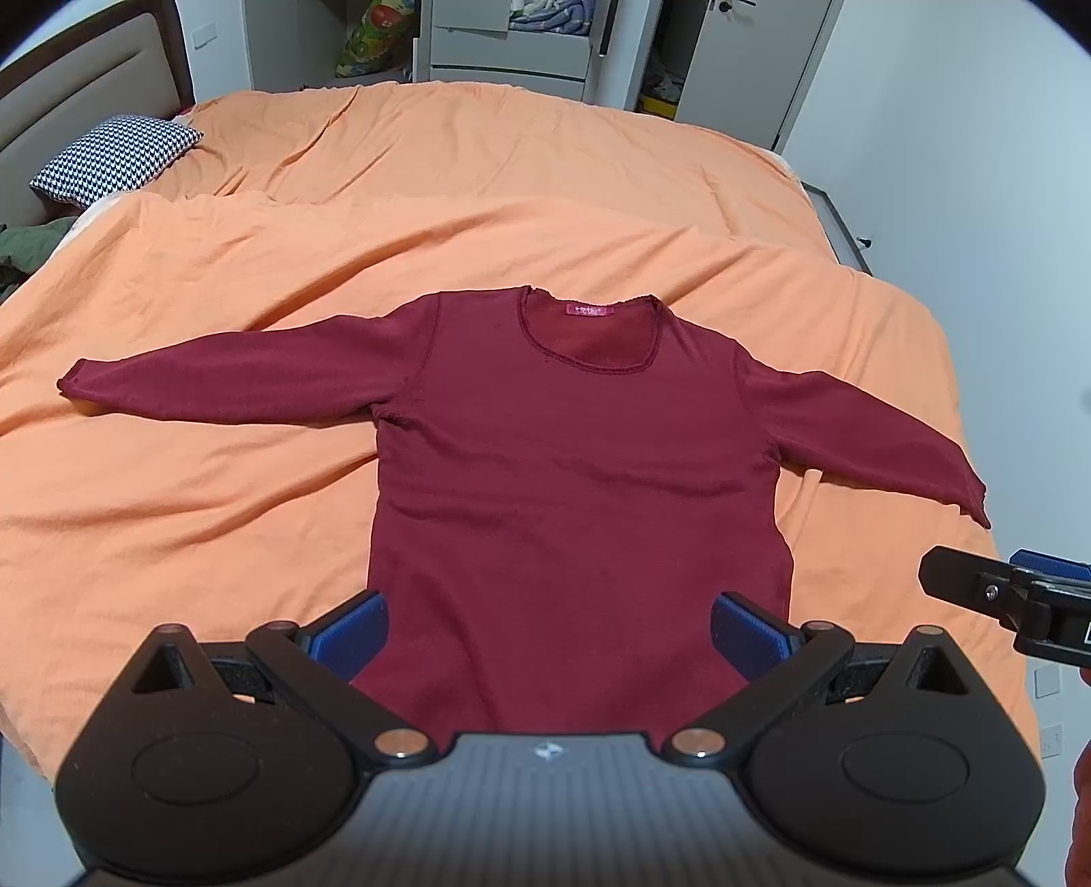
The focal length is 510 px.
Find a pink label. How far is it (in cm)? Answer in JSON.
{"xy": [573, 306], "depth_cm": 56.7}
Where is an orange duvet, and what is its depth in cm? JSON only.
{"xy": [134, 525], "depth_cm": 34.5}
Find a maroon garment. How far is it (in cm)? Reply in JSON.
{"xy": [581, 466], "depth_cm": 48.3}
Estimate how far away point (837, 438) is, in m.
0.56
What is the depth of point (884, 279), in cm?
190.4
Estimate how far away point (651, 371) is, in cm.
55.2
